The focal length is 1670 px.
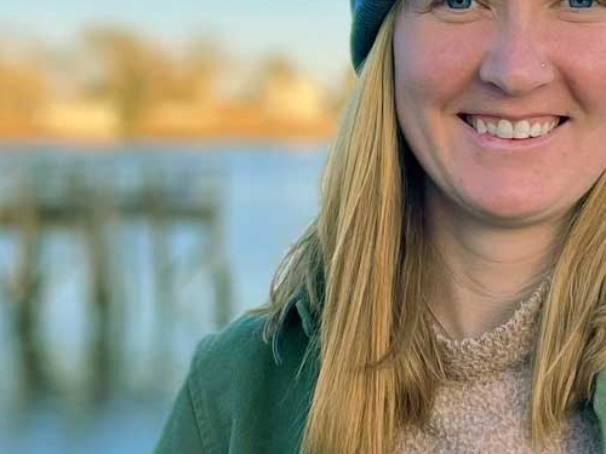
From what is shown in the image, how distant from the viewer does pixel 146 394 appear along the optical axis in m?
28.2

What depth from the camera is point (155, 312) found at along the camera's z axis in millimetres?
38246

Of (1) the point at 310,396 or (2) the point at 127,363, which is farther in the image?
(2) the point at 127,363

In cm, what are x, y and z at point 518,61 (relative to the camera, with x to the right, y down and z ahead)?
(22, -17, 172)

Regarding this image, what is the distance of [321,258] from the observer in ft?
6.56

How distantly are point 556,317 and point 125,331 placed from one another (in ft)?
110

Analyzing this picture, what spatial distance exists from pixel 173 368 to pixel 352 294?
29.1 metres

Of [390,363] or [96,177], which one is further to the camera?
[96,177]

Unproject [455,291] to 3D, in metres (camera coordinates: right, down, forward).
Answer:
(0.17, 0.07, 1.91)

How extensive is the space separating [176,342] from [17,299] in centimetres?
354

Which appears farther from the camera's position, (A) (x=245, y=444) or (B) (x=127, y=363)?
(B) (x=127, y=363)

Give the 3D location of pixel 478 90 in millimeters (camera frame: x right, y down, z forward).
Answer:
(186, -147, 1782)

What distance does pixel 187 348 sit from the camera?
3364 cm

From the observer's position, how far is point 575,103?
177 centimetres

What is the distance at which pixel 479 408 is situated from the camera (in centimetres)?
187

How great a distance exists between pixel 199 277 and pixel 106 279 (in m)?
10.2

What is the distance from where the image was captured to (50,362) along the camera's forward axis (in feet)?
104

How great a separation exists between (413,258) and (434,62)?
27 centimetres

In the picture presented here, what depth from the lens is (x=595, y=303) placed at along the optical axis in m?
1.79

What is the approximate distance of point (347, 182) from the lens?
1.92m

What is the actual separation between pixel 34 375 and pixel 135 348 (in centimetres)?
348
